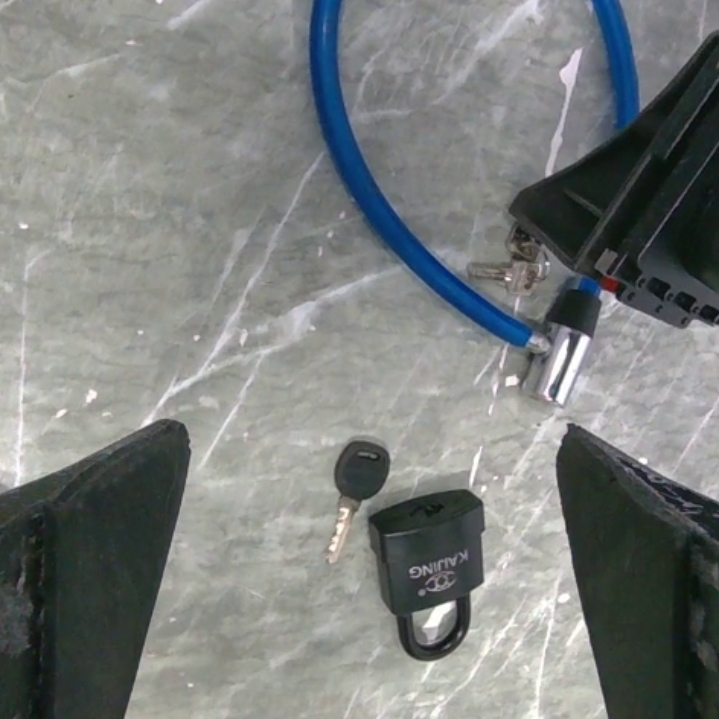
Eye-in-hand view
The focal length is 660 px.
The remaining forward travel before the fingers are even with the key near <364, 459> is 0.083 metres.
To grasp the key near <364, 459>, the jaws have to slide left.
